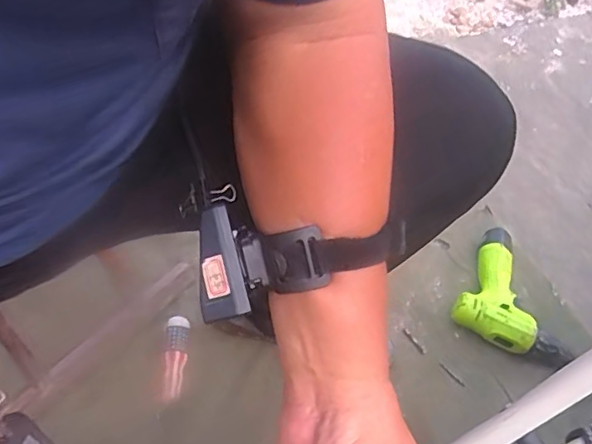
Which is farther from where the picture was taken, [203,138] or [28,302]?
[28,302]

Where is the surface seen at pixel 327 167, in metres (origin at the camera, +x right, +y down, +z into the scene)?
(0.018, -0.030, 0.314)

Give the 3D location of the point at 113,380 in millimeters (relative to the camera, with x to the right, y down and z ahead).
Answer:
(-223, 194, 688)

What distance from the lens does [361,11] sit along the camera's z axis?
0.309 m

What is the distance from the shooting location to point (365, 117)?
0.316m

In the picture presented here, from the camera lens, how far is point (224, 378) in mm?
732

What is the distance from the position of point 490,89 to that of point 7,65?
320 mm

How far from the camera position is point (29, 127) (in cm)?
23.9

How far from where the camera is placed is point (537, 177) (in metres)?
1.059

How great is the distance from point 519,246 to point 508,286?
13.5 centimetres

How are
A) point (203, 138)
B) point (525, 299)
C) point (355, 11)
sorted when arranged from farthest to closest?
point (525, 299) > point (203, 138) > point (355, 11)

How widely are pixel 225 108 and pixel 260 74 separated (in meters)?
0.049

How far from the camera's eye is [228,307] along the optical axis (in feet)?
1.102

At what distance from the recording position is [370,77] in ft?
1.035

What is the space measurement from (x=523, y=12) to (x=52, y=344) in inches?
52.31

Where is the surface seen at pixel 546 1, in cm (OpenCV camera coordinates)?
(66.1, -58.3, 148.4)

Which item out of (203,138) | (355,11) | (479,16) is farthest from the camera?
(479,16)

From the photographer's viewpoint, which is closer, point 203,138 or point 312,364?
point 312,364

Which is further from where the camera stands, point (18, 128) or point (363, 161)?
point (363, 161)

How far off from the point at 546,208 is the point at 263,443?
656 mm

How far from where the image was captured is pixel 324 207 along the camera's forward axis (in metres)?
0.317

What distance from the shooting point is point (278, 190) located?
12.73 inches

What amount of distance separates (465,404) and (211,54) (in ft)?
2.012
